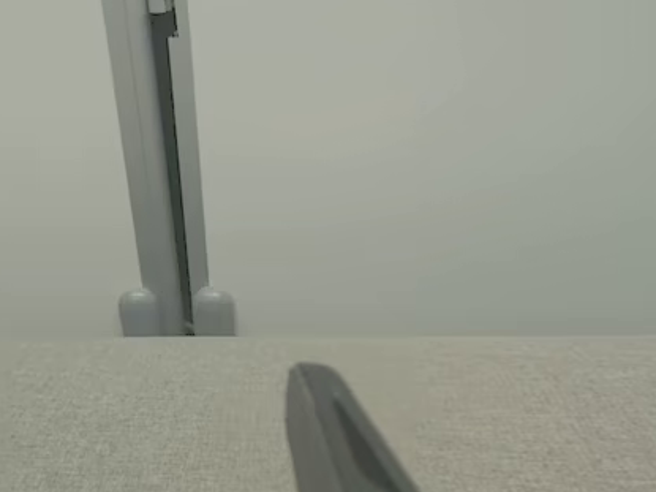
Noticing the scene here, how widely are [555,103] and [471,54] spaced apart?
76 mm

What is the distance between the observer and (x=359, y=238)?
726 millimetres

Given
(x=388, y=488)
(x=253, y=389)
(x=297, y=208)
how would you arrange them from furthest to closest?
(x=297, y=208), (x=253, y=389), (x=388, y=488)

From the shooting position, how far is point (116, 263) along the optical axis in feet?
2.408

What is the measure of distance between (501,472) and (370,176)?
0.420 meters

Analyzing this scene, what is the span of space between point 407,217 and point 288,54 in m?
0.174

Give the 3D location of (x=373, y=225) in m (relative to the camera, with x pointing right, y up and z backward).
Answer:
(0.036, 0.017, -0.721)

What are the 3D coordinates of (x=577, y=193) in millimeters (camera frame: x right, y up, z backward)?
(194, 40, -713)

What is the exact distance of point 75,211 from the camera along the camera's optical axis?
70.8cm

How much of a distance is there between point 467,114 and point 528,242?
127 mm

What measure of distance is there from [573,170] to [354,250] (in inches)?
7.10

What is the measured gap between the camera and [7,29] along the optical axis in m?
0.637

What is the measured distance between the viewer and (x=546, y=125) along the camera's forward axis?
0.688 m

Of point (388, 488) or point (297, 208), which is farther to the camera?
point (297, 208)

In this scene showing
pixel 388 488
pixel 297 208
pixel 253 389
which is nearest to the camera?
pixel 388 488

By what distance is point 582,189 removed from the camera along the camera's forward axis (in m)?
0.710

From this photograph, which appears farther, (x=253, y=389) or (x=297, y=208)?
(x=297, y=208)

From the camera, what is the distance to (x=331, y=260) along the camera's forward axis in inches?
28.97

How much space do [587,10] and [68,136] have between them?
41.7cm

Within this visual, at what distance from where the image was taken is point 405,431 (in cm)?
33.1

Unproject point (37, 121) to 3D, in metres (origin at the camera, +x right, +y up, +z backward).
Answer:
(-0.257, 0.115, -0.671)

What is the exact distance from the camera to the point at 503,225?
722 mm
